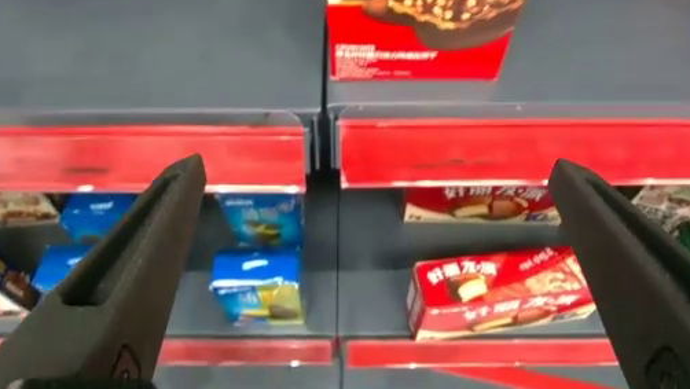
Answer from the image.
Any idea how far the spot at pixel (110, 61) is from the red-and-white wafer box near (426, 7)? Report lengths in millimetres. 190
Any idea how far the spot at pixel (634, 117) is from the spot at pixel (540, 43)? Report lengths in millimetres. 66
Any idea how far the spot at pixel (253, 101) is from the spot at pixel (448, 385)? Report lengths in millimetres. 776
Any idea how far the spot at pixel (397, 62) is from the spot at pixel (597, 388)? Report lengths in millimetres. 877
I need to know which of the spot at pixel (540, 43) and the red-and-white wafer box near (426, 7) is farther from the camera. spot at pixel (540, 43)
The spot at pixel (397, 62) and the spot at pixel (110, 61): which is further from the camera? spot at pixel (110, 61)
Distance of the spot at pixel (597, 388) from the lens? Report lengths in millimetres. 844
